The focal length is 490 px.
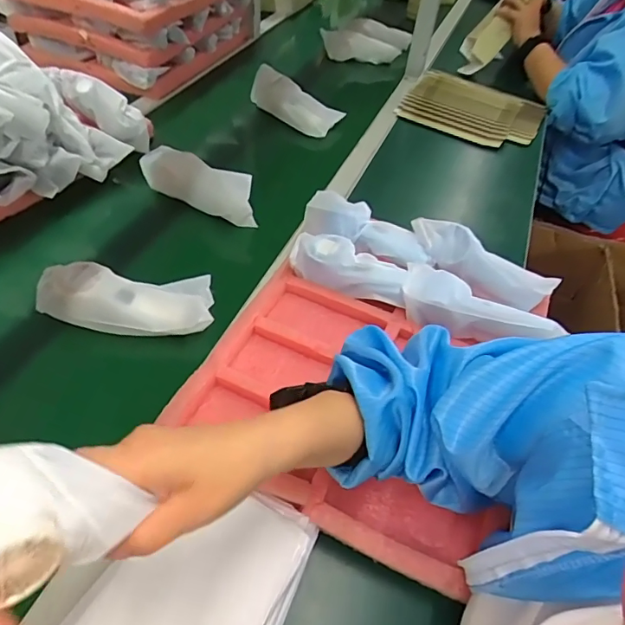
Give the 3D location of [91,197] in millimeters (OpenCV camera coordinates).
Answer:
(-355, -184, 780)

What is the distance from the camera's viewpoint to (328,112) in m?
0.973

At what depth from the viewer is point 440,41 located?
1794 mm

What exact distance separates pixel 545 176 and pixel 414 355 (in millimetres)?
1083

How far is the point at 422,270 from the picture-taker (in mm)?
617

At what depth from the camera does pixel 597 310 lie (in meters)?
1.344

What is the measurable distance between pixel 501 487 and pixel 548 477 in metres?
0.109

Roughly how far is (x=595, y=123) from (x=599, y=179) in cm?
24.9

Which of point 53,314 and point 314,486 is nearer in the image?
point 314,486

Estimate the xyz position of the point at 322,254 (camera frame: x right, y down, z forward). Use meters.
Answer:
(0.012, -0.071, 0.602)

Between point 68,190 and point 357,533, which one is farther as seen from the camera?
point 68,190

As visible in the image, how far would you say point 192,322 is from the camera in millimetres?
571

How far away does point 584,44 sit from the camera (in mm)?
1221

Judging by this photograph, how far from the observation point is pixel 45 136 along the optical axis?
70.8 cm

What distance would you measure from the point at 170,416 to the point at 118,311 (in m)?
0.156

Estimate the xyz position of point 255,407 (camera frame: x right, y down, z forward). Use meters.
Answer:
(-0.060, 0.101, 0.518)

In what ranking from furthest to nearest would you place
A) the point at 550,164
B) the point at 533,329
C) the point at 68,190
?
the point at 550,164 → the point at 68,190 → the point at 533,329

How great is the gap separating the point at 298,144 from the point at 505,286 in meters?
0.564

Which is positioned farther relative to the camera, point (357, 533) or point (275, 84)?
point (275, 84)

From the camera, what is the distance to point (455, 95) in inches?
43.76

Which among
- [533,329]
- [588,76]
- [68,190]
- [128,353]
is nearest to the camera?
[533,329]

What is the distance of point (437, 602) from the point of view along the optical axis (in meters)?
0.418

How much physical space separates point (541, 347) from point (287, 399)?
0.721 ft
